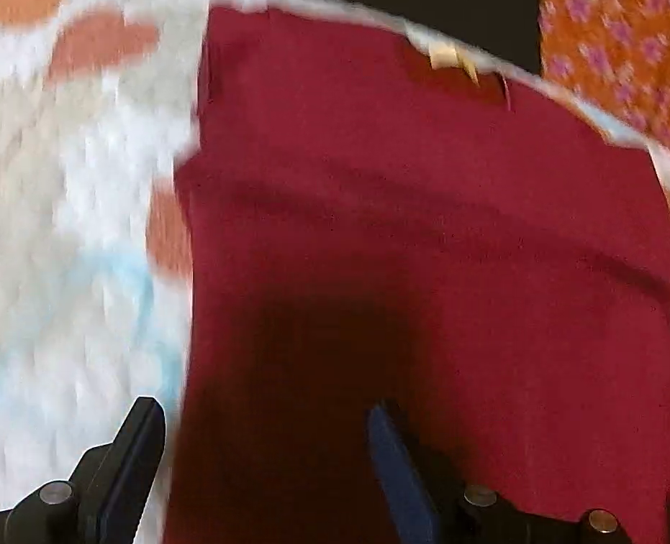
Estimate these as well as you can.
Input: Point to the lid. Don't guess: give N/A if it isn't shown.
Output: N/A
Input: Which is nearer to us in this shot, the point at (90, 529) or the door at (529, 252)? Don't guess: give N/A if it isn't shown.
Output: N/A
Input: Is the gap between the camera and the dark red garment at (414, 281) smaller than 47 centimetres? Don't guess: give N/A if it isn't shown.
Output: yep
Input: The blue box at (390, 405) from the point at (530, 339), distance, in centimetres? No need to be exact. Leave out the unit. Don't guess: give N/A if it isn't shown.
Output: N/A
